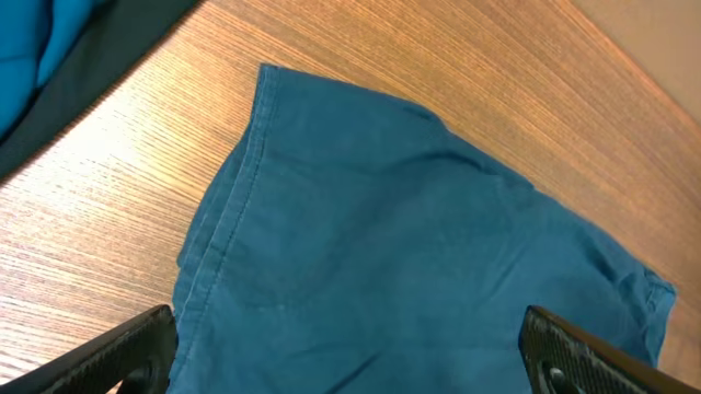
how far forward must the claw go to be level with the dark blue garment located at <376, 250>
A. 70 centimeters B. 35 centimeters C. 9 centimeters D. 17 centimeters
D
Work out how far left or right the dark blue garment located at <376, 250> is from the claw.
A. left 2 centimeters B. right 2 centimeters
B
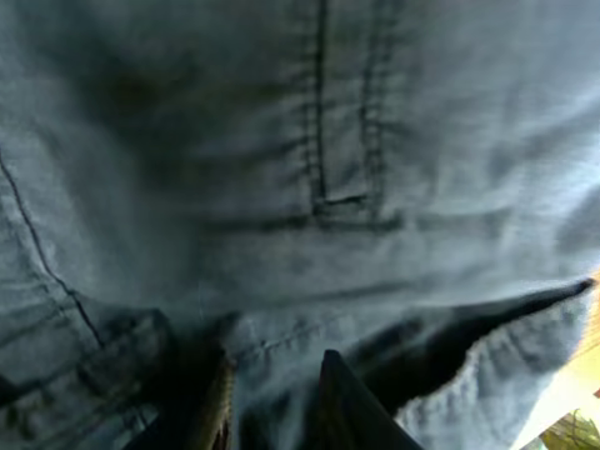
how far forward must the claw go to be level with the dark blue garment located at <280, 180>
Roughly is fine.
1 centimeter
